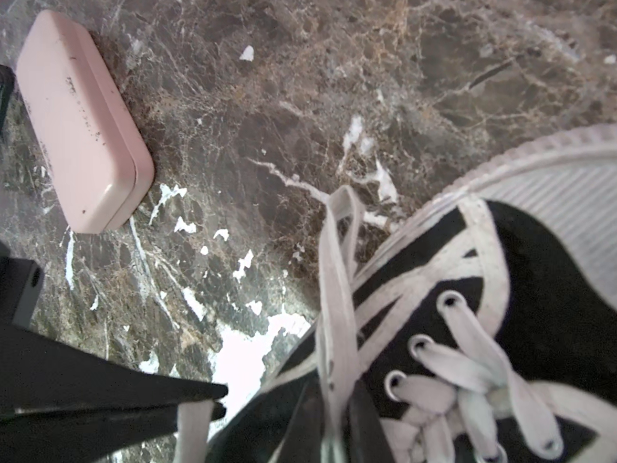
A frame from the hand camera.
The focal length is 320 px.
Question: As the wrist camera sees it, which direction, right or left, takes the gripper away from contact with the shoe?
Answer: left

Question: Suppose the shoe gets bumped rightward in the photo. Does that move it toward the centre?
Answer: no

